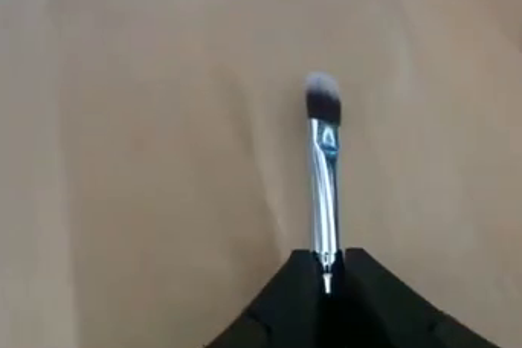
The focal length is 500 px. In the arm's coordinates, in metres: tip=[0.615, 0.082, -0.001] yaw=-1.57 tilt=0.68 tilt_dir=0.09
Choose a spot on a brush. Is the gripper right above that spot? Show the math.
Brush: at (322, 157)
Where the gripper would land: (328, 272)
Error right in the picture ≈ 0.000 m
Error up in the picture ≈ 0.027 m
Picture right, in the arm's axes = (cos(yaw), sin(yaw)) = (cos(-1.57), sin(-1.57)) = (0.001, -1.000)
Picture up, in the arm's axes = (-sin(yaw), cos(yaw)) = (1.000, 0.001)
Move = error right × picture right + error up × picture up = 0.000 × (0.001, -1.000) + 0.027 × (1.000, 0.001) = (0.027, 0.000) m
Goal = tip + move = (0.615, 0.082) + (0.027, 0.000) = (0.642, 0.082) m
Length of the move = √(0.027² + 0.000²) = 0.027 m
Lined up (within 0.02 m)? 0.027 ≥ 0.02, so no
